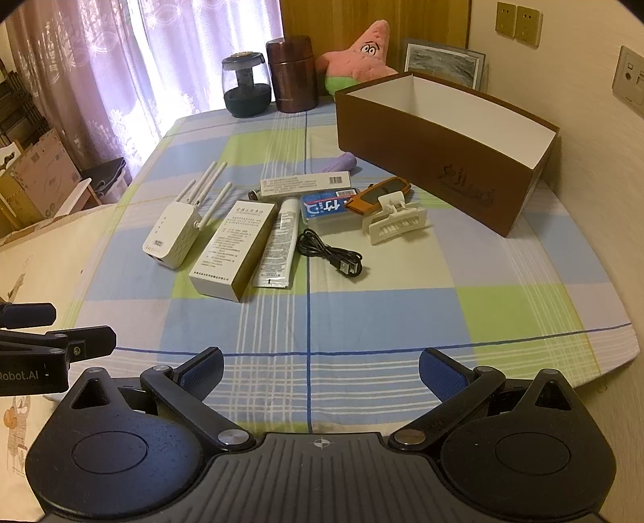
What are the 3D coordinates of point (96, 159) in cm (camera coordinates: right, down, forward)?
(-152.5, -82.2, 154.1)

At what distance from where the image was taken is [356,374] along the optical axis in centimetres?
28.0

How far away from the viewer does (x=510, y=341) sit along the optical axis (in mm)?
279

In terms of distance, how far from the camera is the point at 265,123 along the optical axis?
634 millimetres

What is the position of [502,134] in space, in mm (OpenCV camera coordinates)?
(357, -282, 464)

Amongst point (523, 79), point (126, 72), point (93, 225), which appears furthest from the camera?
point (126, 72)

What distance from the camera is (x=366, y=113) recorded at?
0.417 m

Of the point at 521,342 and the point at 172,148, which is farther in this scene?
the point at 172,148

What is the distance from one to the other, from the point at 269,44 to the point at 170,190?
1.329 ft

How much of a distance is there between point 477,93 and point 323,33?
16.08 inches

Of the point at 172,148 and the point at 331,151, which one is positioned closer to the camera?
the point at 331,151

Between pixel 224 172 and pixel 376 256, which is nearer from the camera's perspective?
pixel 376 256

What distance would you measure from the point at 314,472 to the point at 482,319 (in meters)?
0.311

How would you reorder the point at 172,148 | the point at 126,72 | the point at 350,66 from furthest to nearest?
1. the point at 126,72
2. the point at 172,148
3. the point at 350,66

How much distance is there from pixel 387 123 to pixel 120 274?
1.495 ft

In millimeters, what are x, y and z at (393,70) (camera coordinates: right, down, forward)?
(175, -494, 580)

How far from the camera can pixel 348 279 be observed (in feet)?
1.142

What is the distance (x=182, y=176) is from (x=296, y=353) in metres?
0.430

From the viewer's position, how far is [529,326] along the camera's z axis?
0.286 m

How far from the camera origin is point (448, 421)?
61 mm

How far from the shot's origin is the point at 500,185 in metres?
0.323

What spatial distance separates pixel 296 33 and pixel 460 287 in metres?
0.702

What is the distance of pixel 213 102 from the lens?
1.419 meters
